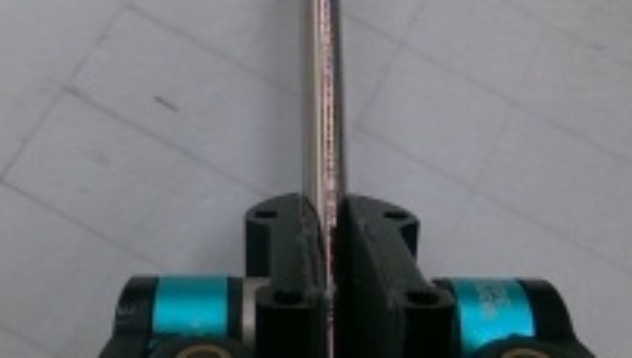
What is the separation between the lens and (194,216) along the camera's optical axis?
0.11 meters

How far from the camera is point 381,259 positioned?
80 millimetres

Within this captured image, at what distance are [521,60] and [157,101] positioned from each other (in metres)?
0.07

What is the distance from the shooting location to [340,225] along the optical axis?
3.80 inches

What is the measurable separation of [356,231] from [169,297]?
0.085ft

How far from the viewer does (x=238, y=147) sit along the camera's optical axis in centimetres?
11.8

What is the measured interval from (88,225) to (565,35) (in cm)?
9.7

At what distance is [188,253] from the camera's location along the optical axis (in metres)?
0.11

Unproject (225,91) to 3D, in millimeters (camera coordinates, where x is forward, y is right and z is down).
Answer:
(121, -16, -15)

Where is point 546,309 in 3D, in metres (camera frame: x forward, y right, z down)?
(0.077, 0.025, 0.015)

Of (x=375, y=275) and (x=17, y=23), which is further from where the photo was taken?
(x=17, y=23)

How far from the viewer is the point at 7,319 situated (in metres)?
0.10

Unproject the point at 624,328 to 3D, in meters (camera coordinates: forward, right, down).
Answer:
(0.120, 0.053, 0.026)

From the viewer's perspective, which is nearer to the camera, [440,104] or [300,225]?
[300,225]

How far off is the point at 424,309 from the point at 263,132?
5.8 centimetres

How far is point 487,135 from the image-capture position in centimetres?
12.8

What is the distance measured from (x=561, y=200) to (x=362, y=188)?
0.04 m

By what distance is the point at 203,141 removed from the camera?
117 millimetres

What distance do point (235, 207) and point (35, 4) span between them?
5.2 cm

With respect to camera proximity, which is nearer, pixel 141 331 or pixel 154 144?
pixel 141 331

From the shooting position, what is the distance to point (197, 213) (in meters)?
0.11
